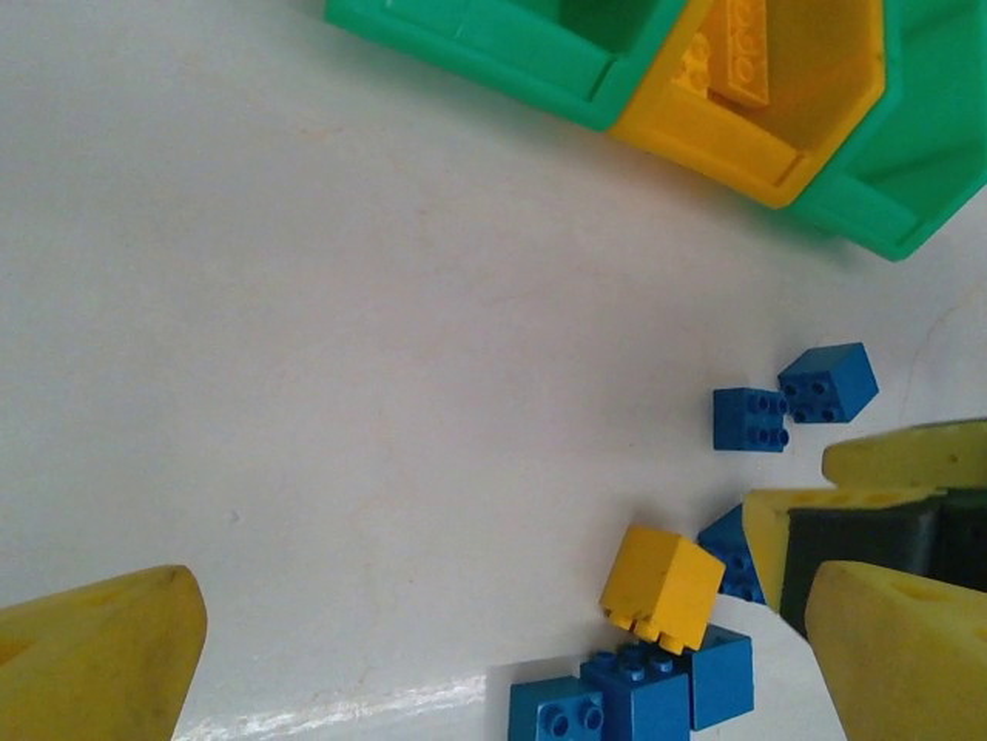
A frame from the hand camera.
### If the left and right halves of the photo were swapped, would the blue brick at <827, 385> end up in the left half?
yes

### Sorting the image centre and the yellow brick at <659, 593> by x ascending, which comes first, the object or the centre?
the centre

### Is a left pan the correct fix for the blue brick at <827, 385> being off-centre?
no

